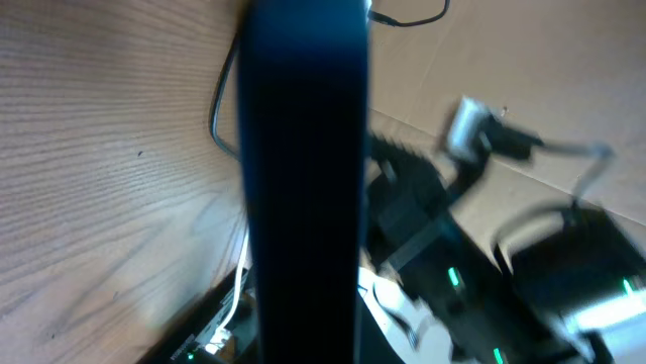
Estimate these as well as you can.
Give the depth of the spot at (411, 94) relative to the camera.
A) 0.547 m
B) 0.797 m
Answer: B) 0.797 m
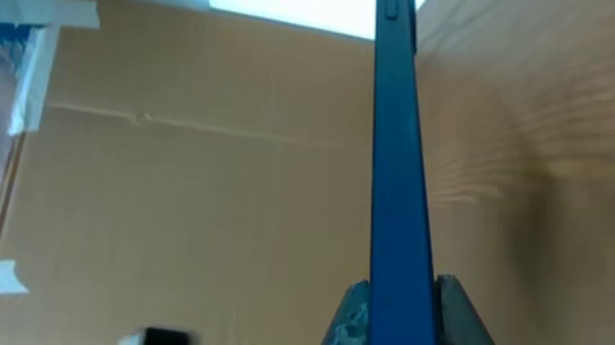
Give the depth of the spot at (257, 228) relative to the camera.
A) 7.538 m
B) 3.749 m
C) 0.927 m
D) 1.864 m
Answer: C) 0.927 m
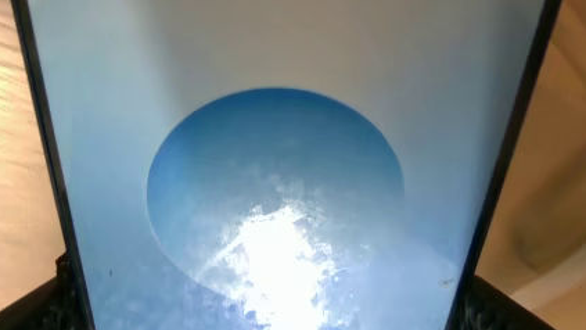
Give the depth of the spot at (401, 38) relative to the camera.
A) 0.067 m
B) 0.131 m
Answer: A) 0.067 m
